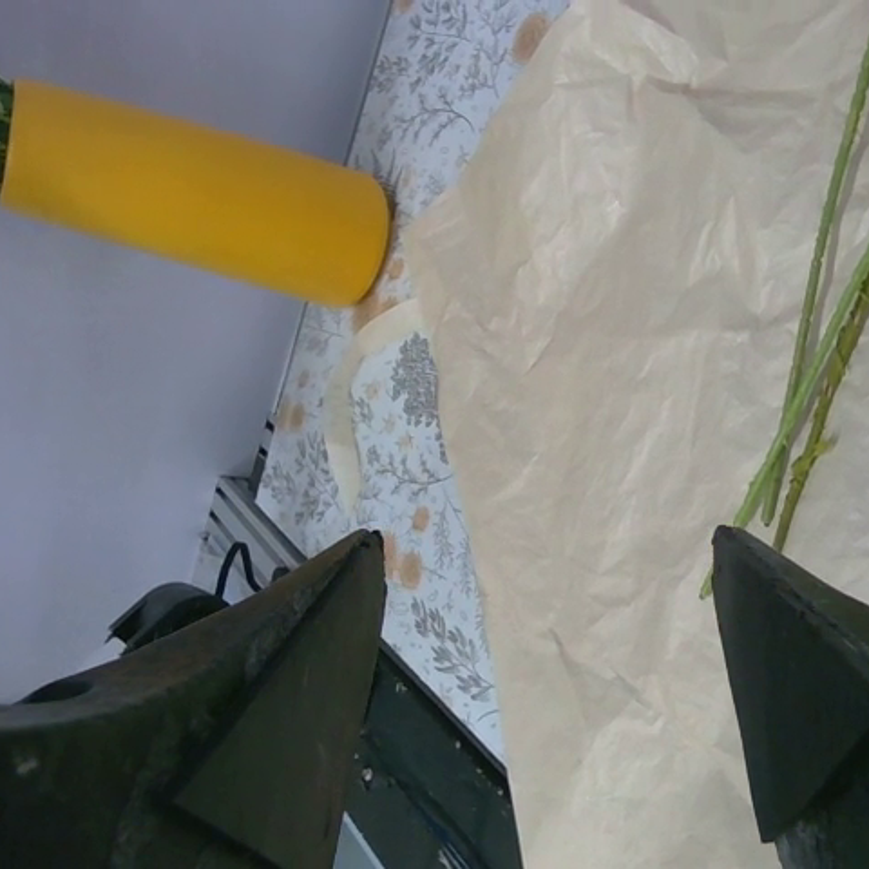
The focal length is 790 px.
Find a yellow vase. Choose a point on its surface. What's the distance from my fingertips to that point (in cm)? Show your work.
Where the fingertips would meet: pixel (548, 540), depth ~ 14.9 cm
Yellow vase: pixel (152, 181), depth ~ 55.5 cm
Forward = object depth - fingertip depth = 55.5 - 14.9 = 40.6 cm
Right of the fingertips ~ -28.5 cm
Down from the fingertips ~ -20.5 cm
Distance = sqrt(forward**2 + right**2 + down**2) = sqrt(40.6**2 + (-28.5)**2 + (-20.5)**2) = 53.7 cm
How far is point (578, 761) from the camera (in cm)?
42.9
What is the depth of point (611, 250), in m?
0.473
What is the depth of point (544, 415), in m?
0.497
